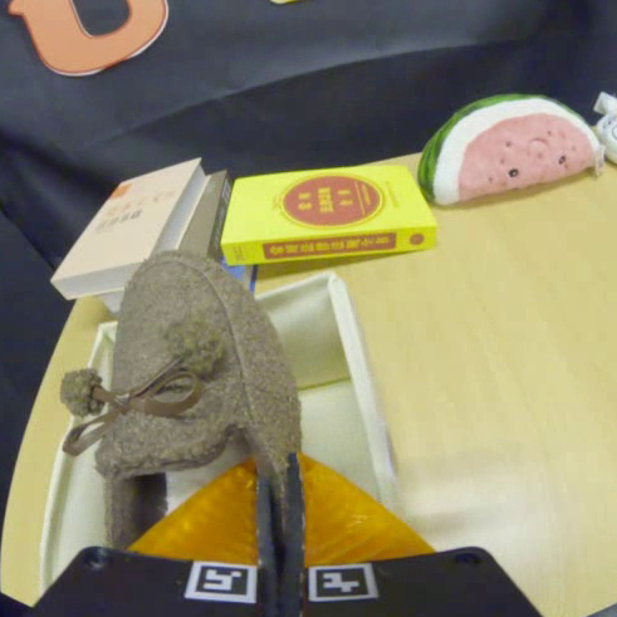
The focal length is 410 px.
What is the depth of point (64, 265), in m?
0.472
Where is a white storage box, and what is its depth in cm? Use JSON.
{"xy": [311, 304], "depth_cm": 25.7}
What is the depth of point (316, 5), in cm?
57.8
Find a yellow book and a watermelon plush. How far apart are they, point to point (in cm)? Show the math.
Yellow book: at (321, 212), depth ~ 50.9 cm
Watermelon plush: at (512, 143), depth ~ 47.4 cm
Difference in the image plane ~ 29.2 cm
Depth difference = 50.9 - 47.4 = 3.5 cm
Distance = sqrt(difference in the image plane**2 + depth difference**2) = sqrt(29.2**2 + 3.5**2) = 29.4 cm
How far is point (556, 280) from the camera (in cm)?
39.9
